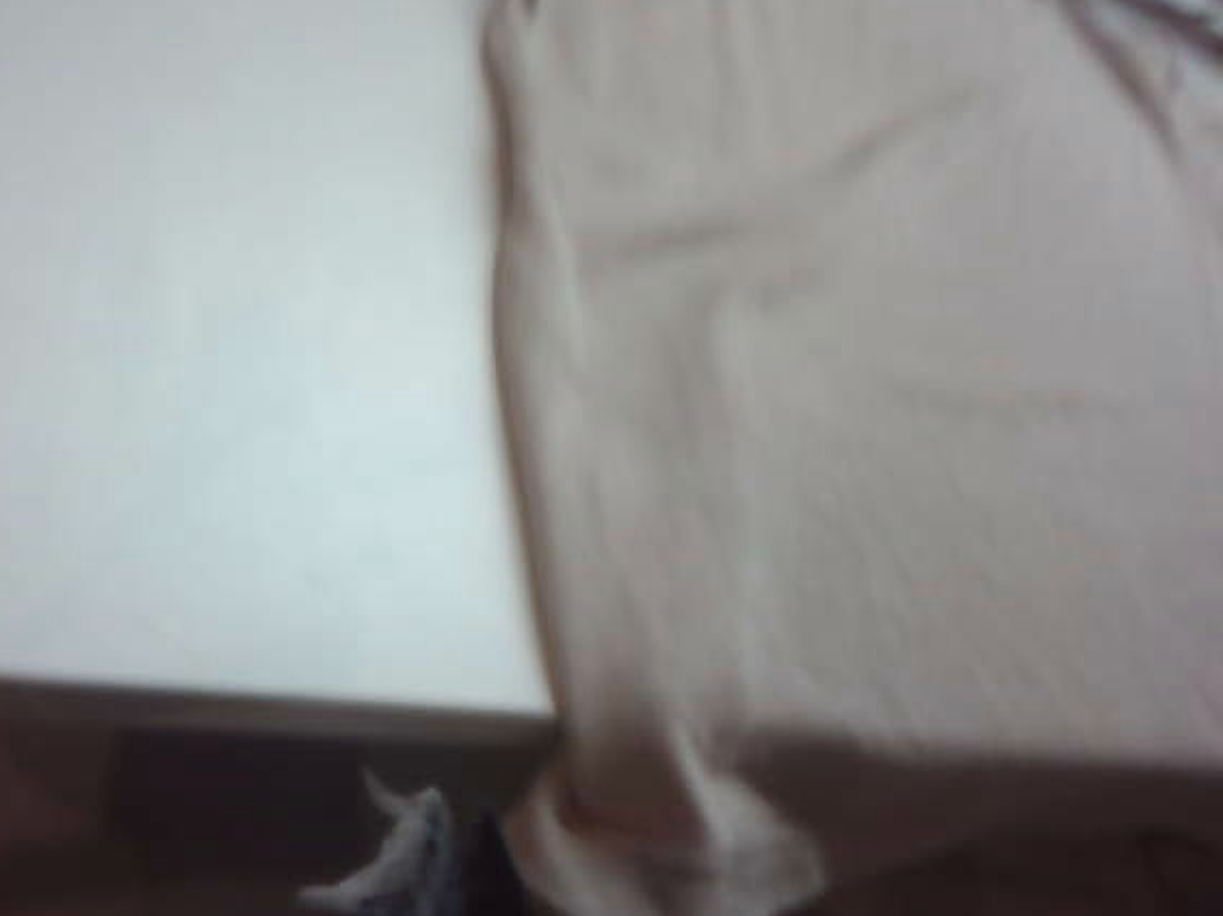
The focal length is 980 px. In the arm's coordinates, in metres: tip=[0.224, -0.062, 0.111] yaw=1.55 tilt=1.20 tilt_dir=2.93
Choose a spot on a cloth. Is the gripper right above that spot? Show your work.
Cloth: pixel (860, 306)
Where the gripper would land: below the picture
Error right in the picture ≈ 0.173 m
Error up in the picture ≈ 0.229 m
Picture right, in the arm's axes = (cos(yaw), sin(yaw)) = (cos(1.55), sin(1.55)) = (0.021, 1.000)
Picture up, in the arm's axes = (-sin(yaw), cos(yaw)) = (-1.000, 0.021)
Move = error right · picture right + error up · picture up = 0.173 · (0.021, 1.000) + 0.229 · (-1.000, 0.021) = (-0.225, 0.178) m
Target = tip + move = (0.224, -0.062) + (-0.225, 0.178) = (-0.001, 0.116) m
Distance to move = √((-0.225)² + 0.178²) = 0.287 m
Lined up (within 0.02 m)? 0.287 ≥ 0.02, so no
